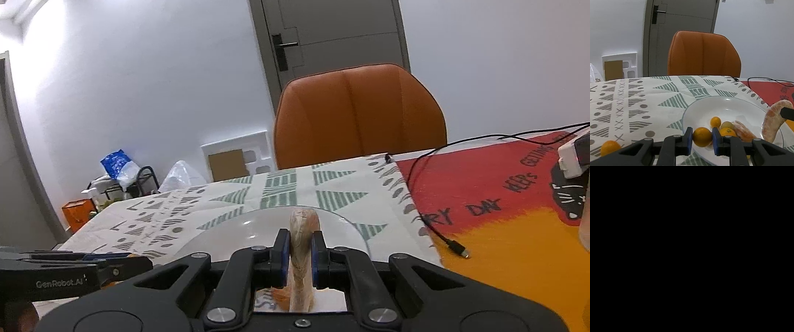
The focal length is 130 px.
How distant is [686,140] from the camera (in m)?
0.10

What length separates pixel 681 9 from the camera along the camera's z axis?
1427 mm

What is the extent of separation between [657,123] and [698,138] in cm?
15.3

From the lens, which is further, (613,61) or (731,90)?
(613,61)

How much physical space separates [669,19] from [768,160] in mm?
1635

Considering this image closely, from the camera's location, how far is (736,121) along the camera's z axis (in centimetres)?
25.8

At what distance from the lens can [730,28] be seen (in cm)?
134.9

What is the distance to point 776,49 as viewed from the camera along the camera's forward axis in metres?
0.83

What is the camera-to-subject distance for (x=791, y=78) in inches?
28.61

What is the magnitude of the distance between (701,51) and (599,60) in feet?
4.36

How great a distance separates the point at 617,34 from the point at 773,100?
5.270ft

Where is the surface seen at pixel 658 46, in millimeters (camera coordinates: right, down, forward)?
(-414, -445, 1546)

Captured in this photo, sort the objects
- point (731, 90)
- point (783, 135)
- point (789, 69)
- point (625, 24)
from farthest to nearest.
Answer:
point (625, 24) → point (789, 69) → point (731, 90) → point (783, 135)

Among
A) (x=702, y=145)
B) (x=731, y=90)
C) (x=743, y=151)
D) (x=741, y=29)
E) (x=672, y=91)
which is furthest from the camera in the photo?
(x=741, y=29)

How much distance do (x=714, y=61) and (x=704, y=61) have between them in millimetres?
64

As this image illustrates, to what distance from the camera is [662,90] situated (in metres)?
0.38

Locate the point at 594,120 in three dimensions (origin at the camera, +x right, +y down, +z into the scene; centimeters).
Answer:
(-22.4, 7.5, 23.3)

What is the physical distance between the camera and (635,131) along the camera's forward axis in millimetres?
226

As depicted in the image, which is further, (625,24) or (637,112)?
(625,24)

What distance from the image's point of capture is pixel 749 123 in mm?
277

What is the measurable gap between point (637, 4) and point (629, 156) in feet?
5.33

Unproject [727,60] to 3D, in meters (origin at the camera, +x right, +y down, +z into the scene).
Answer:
(0.222, -0.145, 0.804)

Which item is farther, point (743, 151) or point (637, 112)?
point (637, 112)
